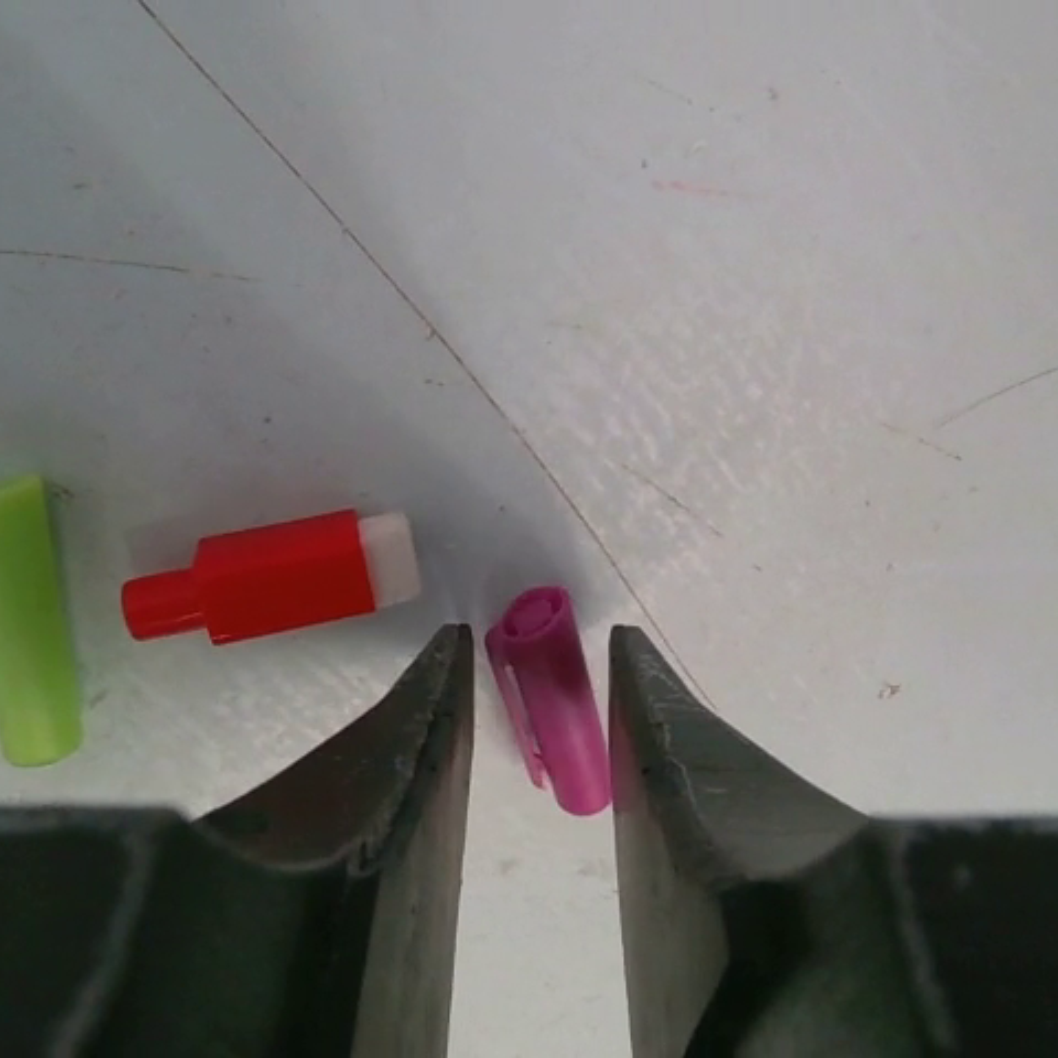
### From the camera's view, which side of the green cap at (12, 618) faces away from the red cap at (267, 578), right or left, so a sideways reach there won't hit the red cap at (267, 578)?
left

### If a card slides sideways across the lens and the red cap at (267, 578) is still visible after the magenta pen cap at (552, 719) is hidden, which side did the card come from, left or right?
right

### Were the green cap at (12, 618) swapped with the magenta pen cap at (552, 719), would the green cap at (12, 618) move toward the right side of the frame?
yes

